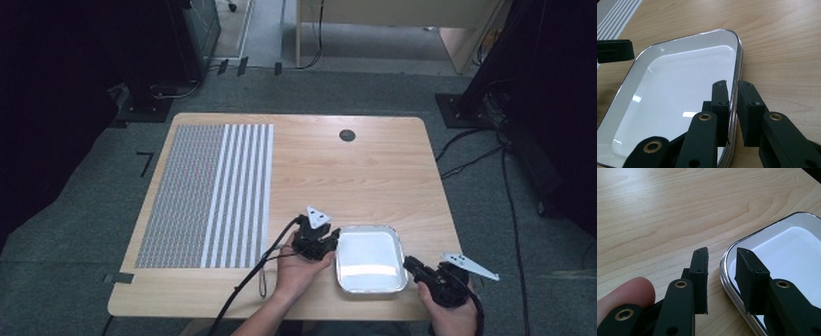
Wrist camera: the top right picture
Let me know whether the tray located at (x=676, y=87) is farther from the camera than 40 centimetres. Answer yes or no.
No
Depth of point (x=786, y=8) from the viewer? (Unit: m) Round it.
0.18 metres
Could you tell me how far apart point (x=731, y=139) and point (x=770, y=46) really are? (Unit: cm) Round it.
12 centimetres
